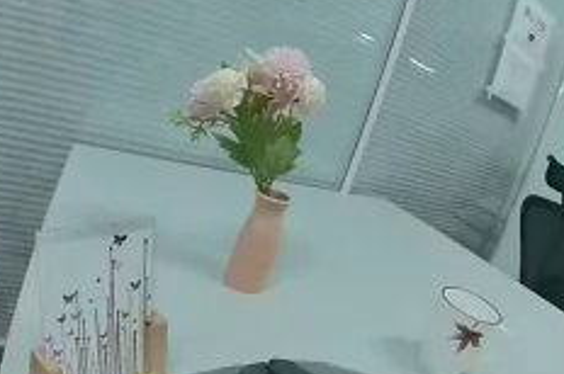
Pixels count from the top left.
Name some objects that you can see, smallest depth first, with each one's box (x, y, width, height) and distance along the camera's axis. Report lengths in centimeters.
- pink flower bouquet: [173, 46, 153, 148], 39.8 cm
- pink vase: [224, 192, 65, 102], 45.4 cm

